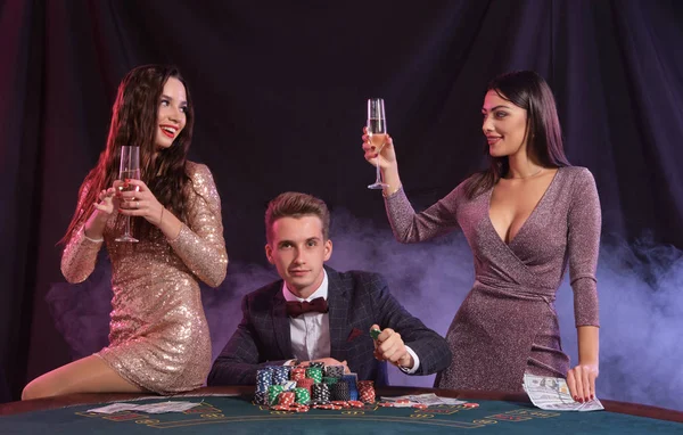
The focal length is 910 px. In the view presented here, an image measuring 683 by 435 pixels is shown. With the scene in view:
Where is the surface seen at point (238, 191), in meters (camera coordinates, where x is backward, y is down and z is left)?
(-5.23, -0.15, 0.59)

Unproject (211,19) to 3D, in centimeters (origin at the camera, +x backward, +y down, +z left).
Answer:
(-512, -111, 73)

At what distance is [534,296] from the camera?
343cm

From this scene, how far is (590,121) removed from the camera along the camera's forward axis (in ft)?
16.0

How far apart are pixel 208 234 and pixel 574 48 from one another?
8.03 ft

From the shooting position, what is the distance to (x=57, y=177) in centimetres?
507

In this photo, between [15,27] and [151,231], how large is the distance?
224cm

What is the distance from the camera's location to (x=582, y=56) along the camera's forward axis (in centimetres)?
483

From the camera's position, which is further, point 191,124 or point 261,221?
point 261,221

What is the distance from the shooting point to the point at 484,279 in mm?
3549

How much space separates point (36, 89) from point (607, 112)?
124 inches

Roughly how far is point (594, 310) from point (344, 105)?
2.36 metres

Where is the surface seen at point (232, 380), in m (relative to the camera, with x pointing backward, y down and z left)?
(-3.23, 0.58, 0.39)

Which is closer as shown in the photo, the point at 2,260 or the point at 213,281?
the point at 213,281

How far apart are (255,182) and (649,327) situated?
7.61ft

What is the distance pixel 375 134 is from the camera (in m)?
3.49

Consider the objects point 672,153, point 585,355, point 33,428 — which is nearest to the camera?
point 33,428

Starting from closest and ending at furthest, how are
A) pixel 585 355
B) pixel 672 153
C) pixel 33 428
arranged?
pixel 33 428 < pixel 585 355 < pixel 672 153

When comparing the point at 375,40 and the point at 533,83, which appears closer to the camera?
the point at 533,83

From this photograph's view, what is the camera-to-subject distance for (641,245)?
488 centimetres

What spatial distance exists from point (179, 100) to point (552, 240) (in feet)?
4.98

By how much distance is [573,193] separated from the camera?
3.43 m

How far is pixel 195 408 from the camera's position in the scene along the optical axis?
8.93ft
